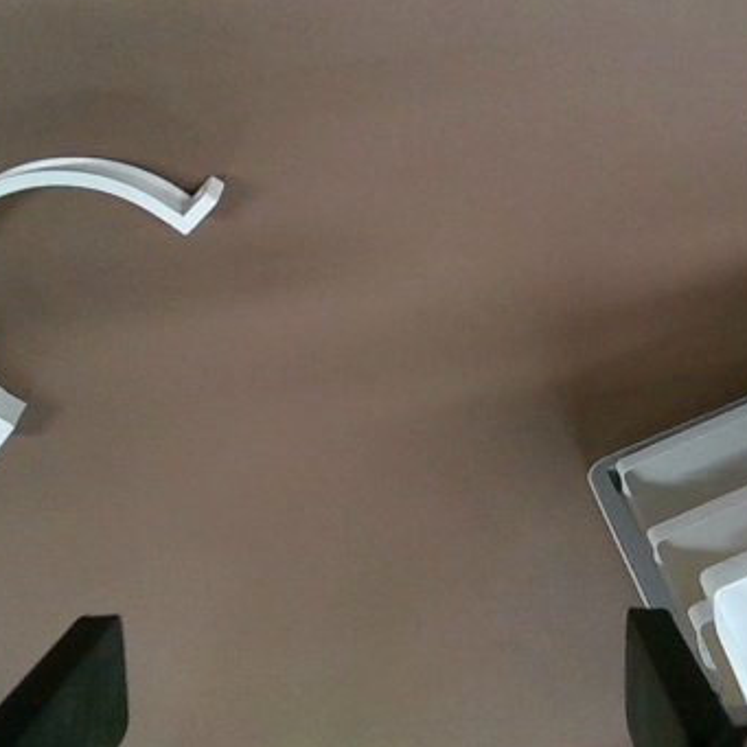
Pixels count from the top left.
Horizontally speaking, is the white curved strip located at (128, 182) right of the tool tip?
No
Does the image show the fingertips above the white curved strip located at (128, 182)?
No
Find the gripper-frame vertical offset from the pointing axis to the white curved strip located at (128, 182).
Up by 10.1 cm
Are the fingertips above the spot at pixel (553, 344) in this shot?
No
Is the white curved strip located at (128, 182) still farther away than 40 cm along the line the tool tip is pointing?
No
